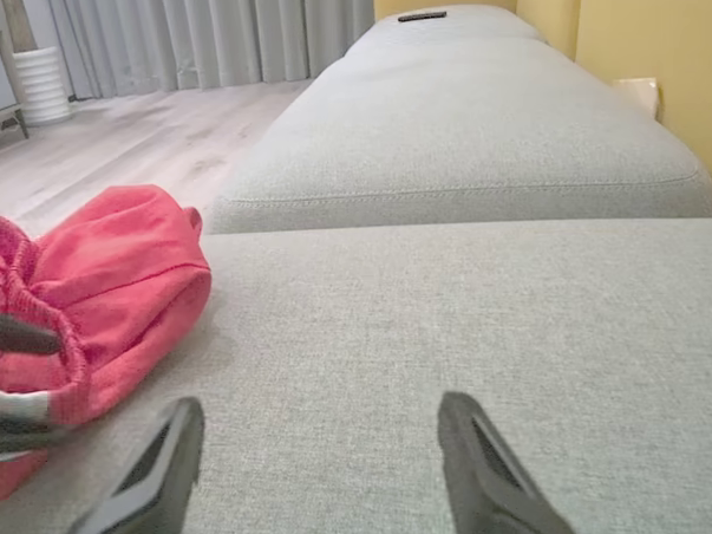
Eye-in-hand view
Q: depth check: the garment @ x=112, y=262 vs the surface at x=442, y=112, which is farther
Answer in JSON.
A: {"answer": "surface at x=442, y=112"}
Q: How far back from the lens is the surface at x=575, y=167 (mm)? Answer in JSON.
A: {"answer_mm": 637}
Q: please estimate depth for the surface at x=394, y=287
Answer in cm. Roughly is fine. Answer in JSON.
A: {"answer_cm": 32}
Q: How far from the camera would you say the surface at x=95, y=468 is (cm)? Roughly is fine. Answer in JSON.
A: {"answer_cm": 21}
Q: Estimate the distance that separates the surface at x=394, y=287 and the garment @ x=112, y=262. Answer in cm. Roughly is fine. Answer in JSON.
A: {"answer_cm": 15}
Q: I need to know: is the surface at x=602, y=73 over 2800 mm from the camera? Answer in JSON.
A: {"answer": false}
